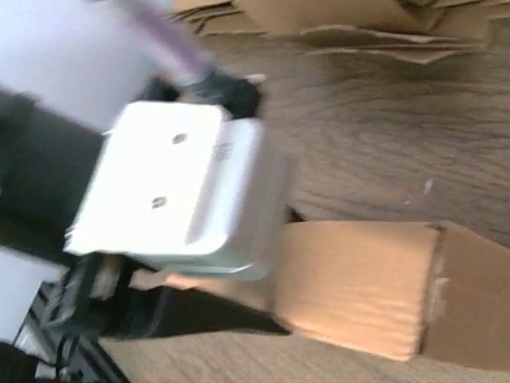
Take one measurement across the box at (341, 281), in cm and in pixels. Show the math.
Physical size ≈ 5.2 cm
Opposite edges: (335, 344), (348, 223)
Apparent size = sqrt((348 - 335)^2 + (344 - 223)^2) = 122 px
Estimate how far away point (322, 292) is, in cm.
22.2
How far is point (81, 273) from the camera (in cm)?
17.4
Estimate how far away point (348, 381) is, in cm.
32.9
